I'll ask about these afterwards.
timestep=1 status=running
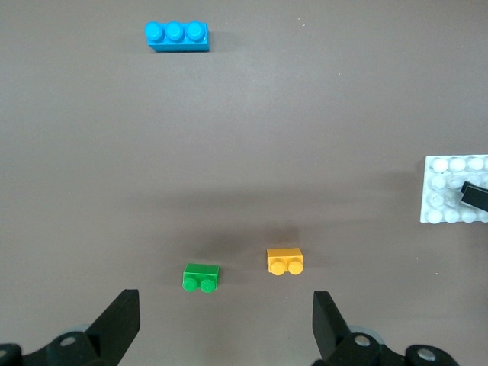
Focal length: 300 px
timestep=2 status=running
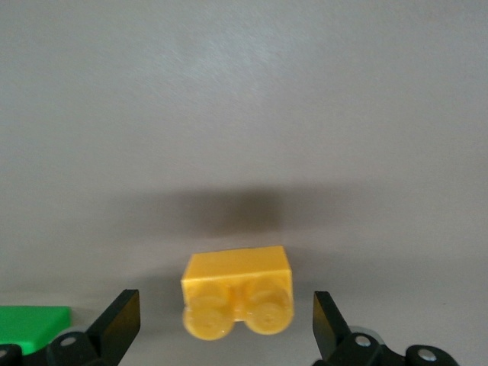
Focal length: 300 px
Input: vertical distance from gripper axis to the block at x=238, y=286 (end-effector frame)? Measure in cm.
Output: Up 0.5 centimetres
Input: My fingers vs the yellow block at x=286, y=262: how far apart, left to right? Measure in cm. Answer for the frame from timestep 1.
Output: Right 8.1 centimetres
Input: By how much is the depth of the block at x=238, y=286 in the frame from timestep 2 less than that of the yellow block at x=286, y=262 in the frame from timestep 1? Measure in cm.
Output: 36.5 centimetres
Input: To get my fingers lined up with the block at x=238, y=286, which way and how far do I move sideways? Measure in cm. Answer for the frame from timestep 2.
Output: Right 0.6 centimetres
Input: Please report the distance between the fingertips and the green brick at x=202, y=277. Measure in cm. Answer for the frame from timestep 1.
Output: 38.9 centimetres
